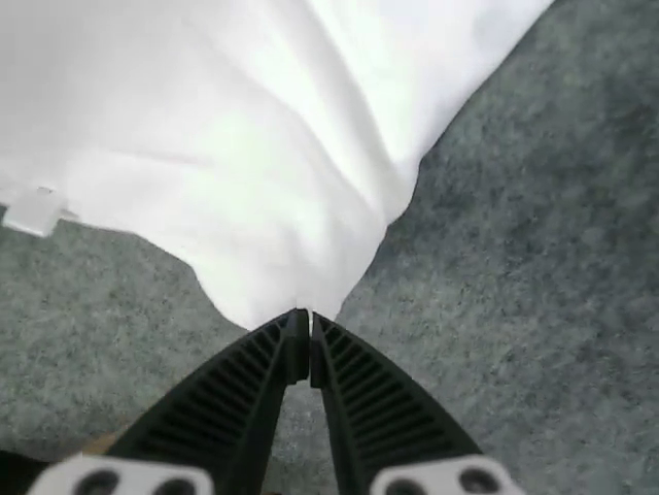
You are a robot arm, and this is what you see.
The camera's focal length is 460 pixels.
the surface at x=592, y=417 distance from lens (cm) ... 20.8
more remote of the surface at x=195, y=65 and the surface at x=578, y=391 ... surface at x=578, y=391
estimated depth of the surface at x=563, y=270 (cm) ... 18.0
the surface at x=94, y=327 distance from the surface at x=563, y=270 (cm) ... 18.8
straight-line distance the surface at x=592, y=417 to the surface at x=27, y=422 (cm) ... 25.1
